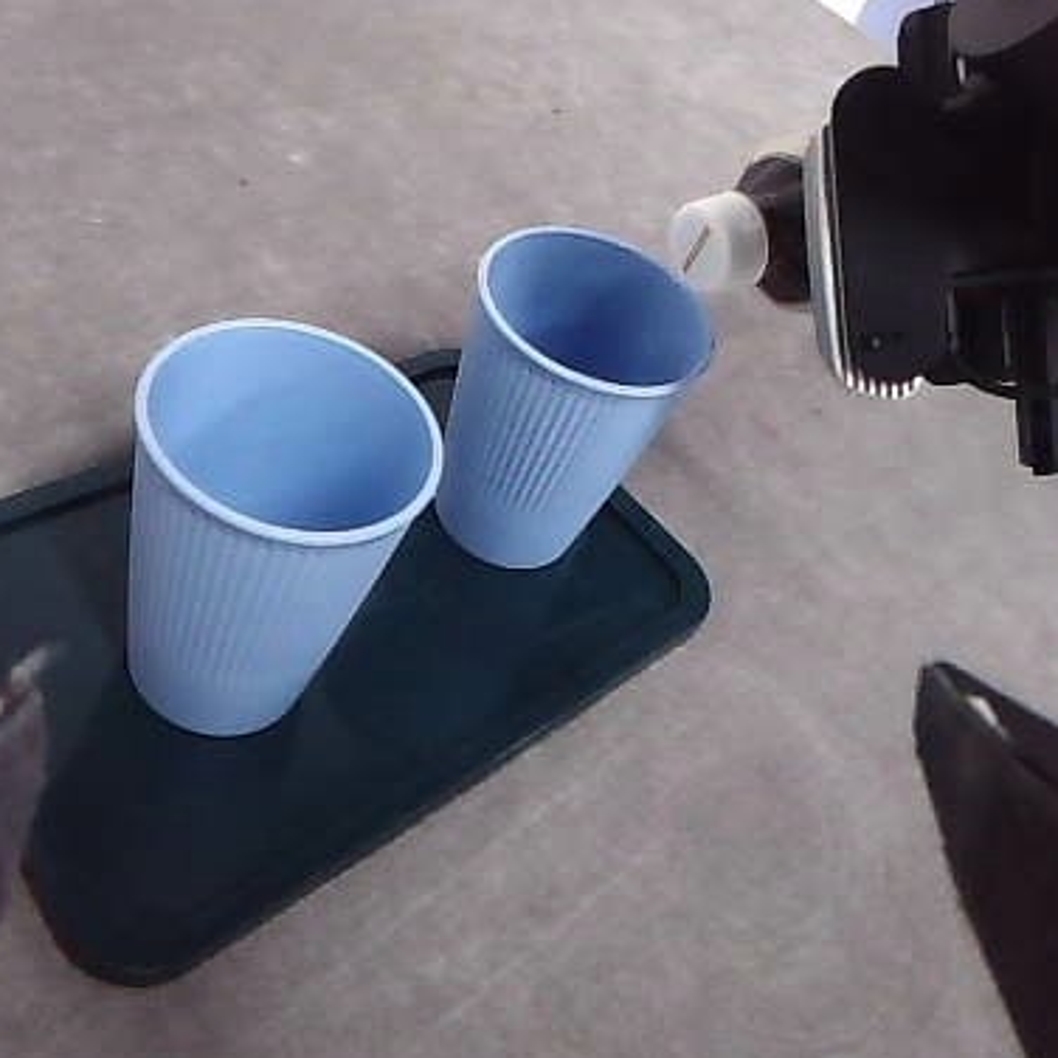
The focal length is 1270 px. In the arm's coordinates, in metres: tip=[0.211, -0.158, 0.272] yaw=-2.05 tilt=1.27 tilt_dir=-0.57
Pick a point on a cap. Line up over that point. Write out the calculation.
Cap: pixel (716, 237)
Spot straight below the gripper: below the picture
Offset right in the picture: about 0.103 m
Offset up in the picture: about 0.281 m
Picture right, in the arm's axes = (cos(yaw), sin(yaw)) = (cos(-2.05), sin(-2.05)) = (-0.461, -0.887)
Picture up, in the arm's axes = (-sin(yaw), cos(yaw)) = (0.887, -0.461)
Move = offset right * picture right + offset up * picture up = 0.103 * (-0.461, -0.887) + 0.281 * (0.887, -0.461) = (0.202, -0.221) m
Target = tip + move = (0.211, -0.158) + (0.202, -0.221) = (0.413, -0.379) m
Length of the move = sqrt(0.202^2 + (-0.221)^2) = 0.299 m
Already lined up (within 0.02 m)? 0.299 >= 0.02, so no
